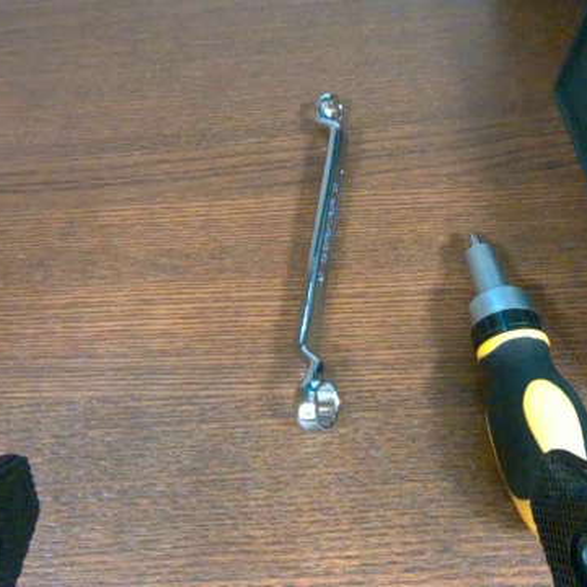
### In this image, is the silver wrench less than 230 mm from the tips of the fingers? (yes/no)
yes

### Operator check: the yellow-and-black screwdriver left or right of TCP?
Should be right.

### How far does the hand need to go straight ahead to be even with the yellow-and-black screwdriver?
Close to 54 mm.

